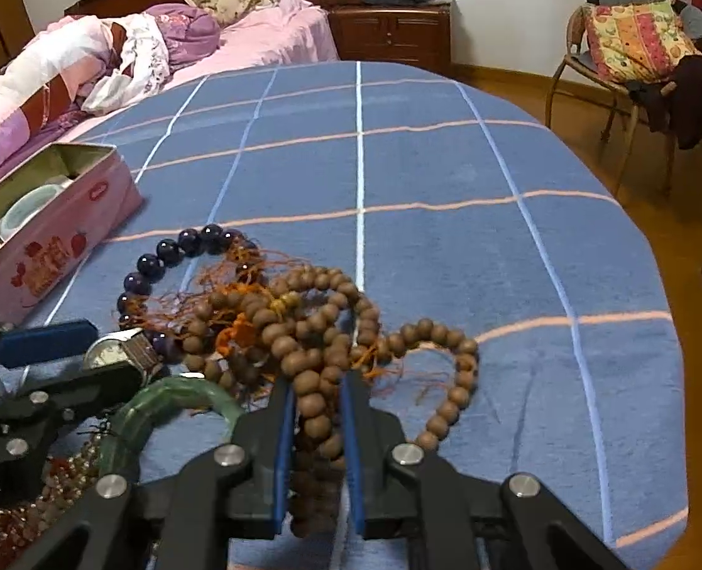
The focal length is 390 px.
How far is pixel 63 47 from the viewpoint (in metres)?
0.705

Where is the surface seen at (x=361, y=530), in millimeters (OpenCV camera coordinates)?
(3, 49, 66)

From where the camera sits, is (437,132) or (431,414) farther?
(437,132)

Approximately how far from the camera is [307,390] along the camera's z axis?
0.367 ft

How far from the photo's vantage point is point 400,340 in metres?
0.149

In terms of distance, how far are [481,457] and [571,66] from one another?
53.37 inches

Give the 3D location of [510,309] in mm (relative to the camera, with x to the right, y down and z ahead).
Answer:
(68, 10, 155)

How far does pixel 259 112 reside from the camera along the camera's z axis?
317 millimetres

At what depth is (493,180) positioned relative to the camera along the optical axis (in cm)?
21.6

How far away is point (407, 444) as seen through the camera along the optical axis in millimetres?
82

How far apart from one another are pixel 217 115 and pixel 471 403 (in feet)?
1.079

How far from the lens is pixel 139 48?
89.7cm

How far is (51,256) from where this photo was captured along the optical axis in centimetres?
19.3

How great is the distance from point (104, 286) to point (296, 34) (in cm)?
137.4

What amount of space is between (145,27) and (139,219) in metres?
1.179

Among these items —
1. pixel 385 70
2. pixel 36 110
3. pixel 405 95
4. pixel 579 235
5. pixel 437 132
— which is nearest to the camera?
pixel 579 235

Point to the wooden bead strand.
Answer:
[317,350]

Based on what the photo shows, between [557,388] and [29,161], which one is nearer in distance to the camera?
[557,388]
